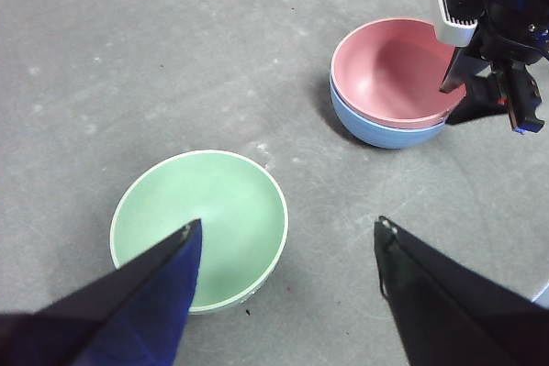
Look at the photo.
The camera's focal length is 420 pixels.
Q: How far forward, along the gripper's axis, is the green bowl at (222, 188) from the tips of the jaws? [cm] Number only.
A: 27
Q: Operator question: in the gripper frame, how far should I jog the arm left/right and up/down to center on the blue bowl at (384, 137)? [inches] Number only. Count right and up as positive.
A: +4, -3
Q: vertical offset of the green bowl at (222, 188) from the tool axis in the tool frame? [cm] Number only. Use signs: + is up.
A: -11
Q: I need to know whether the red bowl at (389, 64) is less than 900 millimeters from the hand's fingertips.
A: yes
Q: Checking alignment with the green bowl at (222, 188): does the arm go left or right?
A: left
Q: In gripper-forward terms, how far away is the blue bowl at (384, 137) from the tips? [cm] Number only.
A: 31
